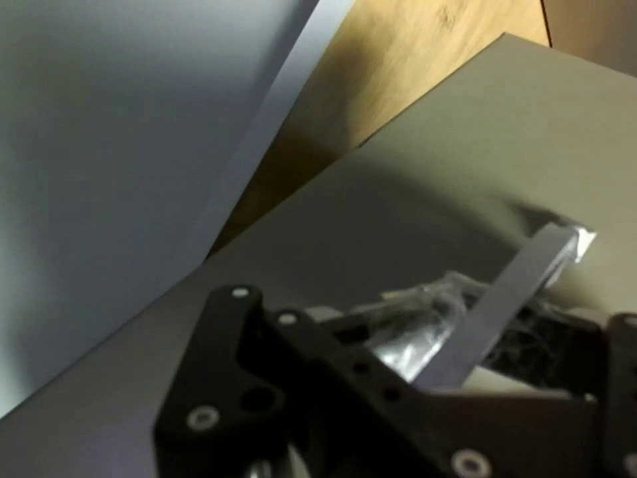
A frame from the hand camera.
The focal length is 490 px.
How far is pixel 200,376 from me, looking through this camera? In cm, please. That's 9.6 centimetres.
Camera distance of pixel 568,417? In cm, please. The camera is 8.7 centimetres from pixel 568,417.
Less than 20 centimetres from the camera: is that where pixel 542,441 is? yes
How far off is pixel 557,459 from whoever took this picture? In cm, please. Roughly 7.8 centimetres.
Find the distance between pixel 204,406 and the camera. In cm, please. Pixel 204,406 sits about 8.8 centimetres away.
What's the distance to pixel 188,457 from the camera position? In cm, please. I'd say 8.0 centimetres.
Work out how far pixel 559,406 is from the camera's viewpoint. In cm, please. 9.0 centimetres from the camera.
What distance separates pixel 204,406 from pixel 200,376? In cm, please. The distance is about 0.9 centimetres.
